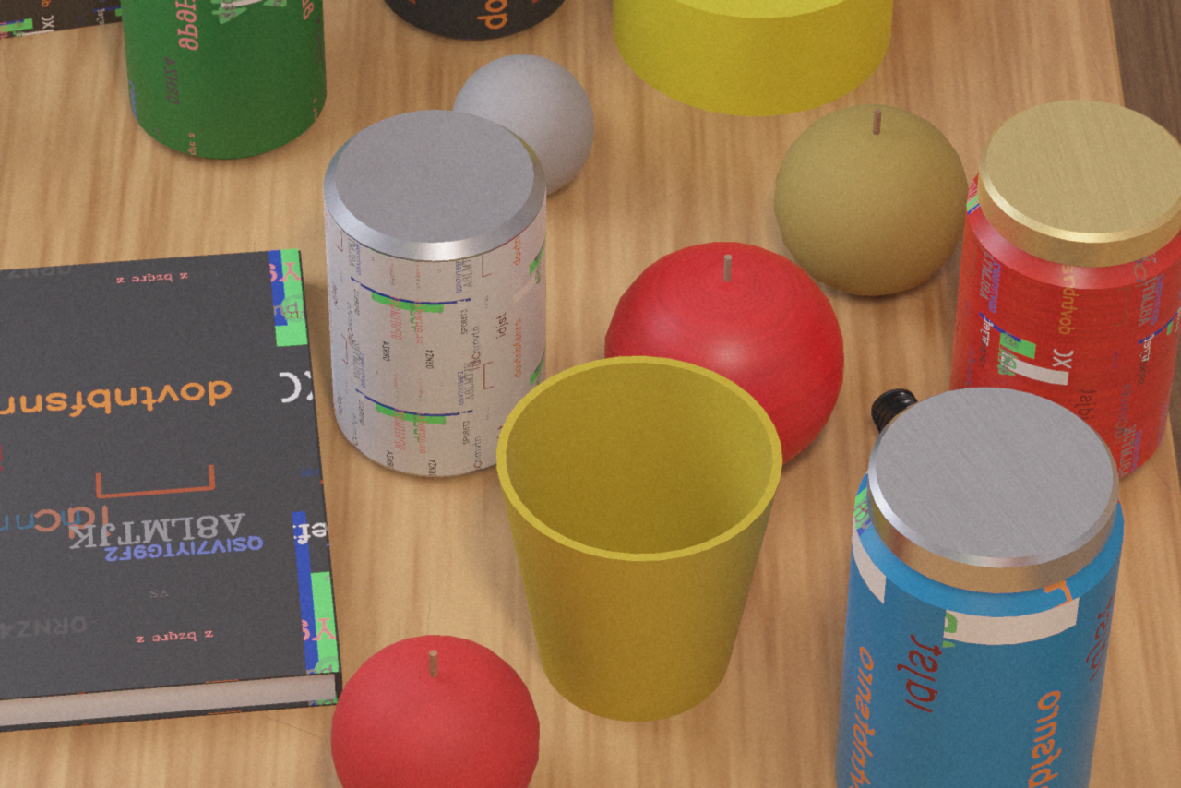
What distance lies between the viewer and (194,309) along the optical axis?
1.513 metres

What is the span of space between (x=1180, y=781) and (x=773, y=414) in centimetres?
18.1

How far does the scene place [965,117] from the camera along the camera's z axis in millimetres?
1614

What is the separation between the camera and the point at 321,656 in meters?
1.398

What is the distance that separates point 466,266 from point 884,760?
21.7cm

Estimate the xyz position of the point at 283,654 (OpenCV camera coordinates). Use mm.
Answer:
(-100, 85, 1398)

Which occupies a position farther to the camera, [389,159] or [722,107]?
[722,107]

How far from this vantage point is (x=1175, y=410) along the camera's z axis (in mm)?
2838

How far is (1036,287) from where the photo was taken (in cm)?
140.8

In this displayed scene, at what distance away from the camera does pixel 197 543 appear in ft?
4.702

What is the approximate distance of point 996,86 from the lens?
1.627 metres

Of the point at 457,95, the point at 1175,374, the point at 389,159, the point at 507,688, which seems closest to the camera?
the point at 507,688

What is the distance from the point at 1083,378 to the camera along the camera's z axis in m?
1.432

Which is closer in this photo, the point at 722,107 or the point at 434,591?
the point at 434,591

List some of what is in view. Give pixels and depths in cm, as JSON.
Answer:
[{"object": "ball", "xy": [535, 111], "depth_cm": 154.3}]

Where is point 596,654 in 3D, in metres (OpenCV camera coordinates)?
(0.002, 0.083, 1.373)

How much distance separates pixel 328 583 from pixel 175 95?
23.5cm

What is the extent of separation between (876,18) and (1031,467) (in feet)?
1.214
